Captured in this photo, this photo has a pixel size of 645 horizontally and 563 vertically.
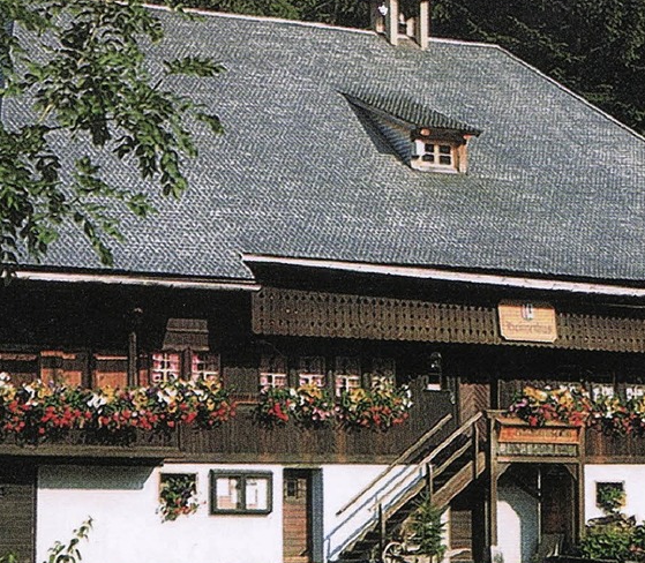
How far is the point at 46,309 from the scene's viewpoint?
27.5 m

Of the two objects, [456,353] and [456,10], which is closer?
[456,353]

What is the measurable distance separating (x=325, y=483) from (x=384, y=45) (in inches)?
505

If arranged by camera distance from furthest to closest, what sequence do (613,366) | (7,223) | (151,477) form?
1. (613,366)
2. (151,477)
3. (7,223)

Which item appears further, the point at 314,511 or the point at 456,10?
the point at 456,10

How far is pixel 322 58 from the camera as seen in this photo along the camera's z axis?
1453 inches

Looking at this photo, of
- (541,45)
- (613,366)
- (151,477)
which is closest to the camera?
(151,477)

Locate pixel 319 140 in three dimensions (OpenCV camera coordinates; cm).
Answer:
(-7, -271, 3348)

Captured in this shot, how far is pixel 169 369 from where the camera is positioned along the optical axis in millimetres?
28646

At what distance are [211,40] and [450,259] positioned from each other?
8422mm

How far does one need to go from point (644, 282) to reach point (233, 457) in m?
8.51

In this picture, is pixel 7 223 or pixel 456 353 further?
pixel 456 353

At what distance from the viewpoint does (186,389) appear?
27380 mm

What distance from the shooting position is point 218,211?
98.2 ft

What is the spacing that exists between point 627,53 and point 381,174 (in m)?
17.9

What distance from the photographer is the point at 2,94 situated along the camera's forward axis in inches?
616

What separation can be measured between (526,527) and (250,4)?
20991 millimetres

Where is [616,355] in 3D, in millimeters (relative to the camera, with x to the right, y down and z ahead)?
(5583, 1412, 33111)

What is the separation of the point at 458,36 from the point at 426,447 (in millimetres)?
21596

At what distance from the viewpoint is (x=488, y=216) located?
1290 inches

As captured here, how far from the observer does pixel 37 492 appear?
88.0 ft

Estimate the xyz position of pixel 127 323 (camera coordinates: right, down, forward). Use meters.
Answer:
(-3.12, 0.67, 27.99)

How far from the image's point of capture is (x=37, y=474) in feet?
88.0
